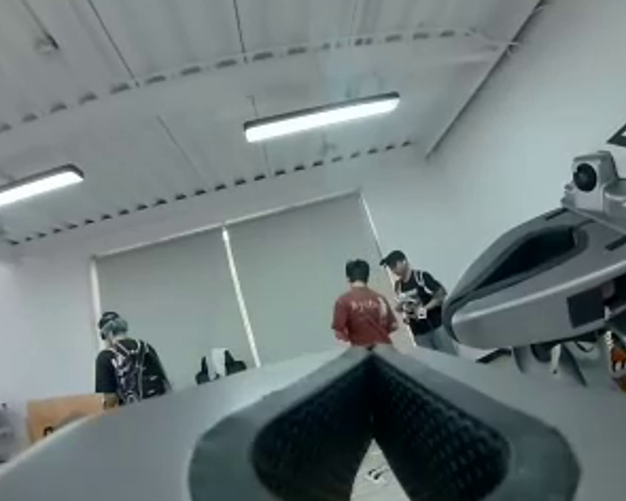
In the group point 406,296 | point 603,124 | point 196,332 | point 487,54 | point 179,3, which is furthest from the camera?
point 196,332

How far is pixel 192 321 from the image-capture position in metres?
3.596

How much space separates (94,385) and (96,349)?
396 mm

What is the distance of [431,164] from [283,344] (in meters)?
2.808

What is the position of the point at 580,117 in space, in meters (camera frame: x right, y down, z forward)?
(1.860, -0.862, 1.635)

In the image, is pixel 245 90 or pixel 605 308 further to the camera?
pixel 245 90

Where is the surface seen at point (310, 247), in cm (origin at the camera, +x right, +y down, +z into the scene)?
(-2.6, -3.3, 372.4)

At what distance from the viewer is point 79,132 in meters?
1.807

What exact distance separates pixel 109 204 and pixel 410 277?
3.116m

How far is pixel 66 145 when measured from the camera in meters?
2.063

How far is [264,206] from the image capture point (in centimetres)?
365.8

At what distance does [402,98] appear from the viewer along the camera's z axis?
8.634ft

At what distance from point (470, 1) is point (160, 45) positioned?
202.2cm

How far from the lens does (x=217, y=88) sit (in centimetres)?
180.3

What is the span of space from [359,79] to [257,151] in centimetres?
124.3

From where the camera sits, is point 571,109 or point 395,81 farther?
point 395,81

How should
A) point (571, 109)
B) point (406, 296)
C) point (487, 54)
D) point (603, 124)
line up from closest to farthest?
point (603, 124)
point (571, 109)
point (487, 54)
point (406, 296)

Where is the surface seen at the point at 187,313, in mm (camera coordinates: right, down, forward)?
(-1397, 721, 3605)

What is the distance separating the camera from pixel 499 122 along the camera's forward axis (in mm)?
2405

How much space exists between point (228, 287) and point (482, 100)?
10.880 ft

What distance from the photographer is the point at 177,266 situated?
367.1 cm

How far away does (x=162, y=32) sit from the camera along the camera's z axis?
1418 millimetres
